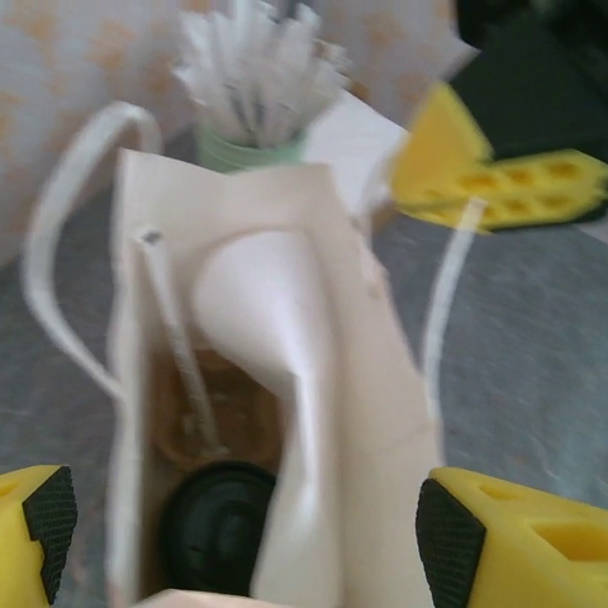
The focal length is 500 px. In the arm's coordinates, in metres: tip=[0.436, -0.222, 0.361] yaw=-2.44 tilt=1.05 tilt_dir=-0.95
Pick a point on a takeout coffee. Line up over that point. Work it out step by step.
Takeout coffee: pixel (214, 533)
Where the gripper would land: (201, 588)
Offset right in the picture ≈ 0.006 m
Offset up in the picture ≈ 0.027 m
Picture right, in the arm's axes = (cos(yaw), sin(yaw)) = (cos(-2.44), sin(-2.44)) = (-0.764, -0.645)
Picture up, in the arm's axes = (-sin(yaw), cos(yaw)) = (0.645, -0.764)
Move = offset right × picture right + offset up × picture up = 0.006 × (-0.764, -0.645) + 0.027 × (0.645, -0.764) = (0.013, -0.024) m
Target = tip + move = (0.436, -0.222) + (0.013, -0.024) = (0.449, -0.246) m
Length of the move = √(0.013² + (-0.024)²) = 0.027 m
Already lined up (within 0.02 m)? 0.027 ≥ 0.02, so no
